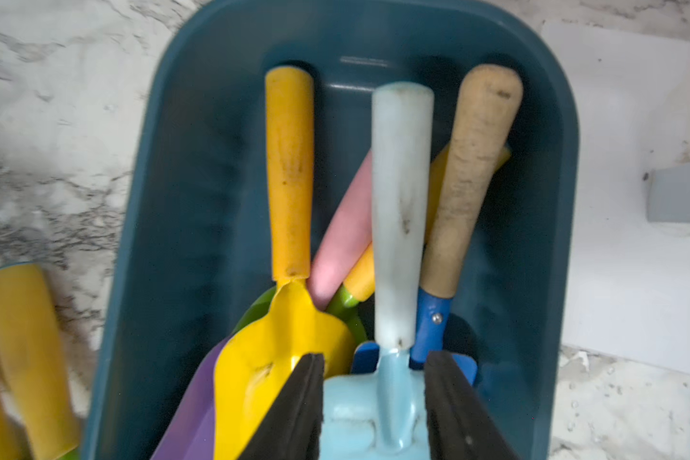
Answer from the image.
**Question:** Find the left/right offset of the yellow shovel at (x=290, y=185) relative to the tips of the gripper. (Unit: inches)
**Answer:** Approximately 1.4 in to the left.

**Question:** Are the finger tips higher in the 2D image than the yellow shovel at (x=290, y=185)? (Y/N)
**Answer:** N.

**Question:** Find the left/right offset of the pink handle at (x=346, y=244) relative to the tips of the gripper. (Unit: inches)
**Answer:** Approximately 0.4 in to the left.

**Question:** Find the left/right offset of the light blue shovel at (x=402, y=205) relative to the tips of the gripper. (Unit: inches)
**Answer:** Approximately 0.5 in to the right.

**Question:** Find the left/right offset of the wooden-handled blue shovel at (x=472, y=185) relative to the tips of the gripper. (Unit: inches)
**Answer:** Approximately 1.6 in to the right.

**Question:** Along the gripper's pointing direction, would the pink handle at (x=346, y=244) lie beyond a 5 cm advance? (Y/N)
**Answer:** Y

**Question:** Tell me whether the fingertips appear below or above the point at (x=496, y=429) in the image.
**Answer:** In the image, the fingertips are above the point at (x=496, y=429).

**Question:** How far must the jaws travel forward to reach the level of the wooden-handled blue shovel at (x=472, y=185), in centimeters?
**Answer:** About 5.2 cm along the axis.

